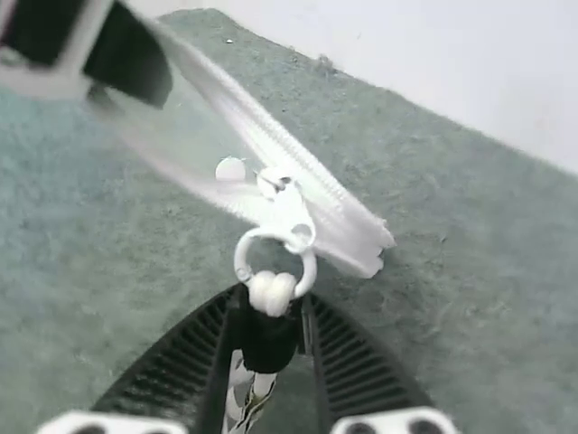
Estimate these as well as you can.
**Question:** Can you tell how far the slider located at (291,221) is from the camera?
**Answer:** 0.134 m.

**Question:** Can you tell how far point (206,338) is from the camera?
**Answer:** 0.104 m.

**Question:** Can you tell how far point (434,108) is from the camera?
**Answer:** 0.443 m.

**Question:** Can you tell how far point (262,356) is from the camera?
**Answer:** 0.128 m.

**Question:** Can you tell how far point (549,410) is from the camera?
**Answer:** 0.222 m.

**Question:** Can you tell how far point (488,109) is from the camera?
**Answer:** 0.409 m.

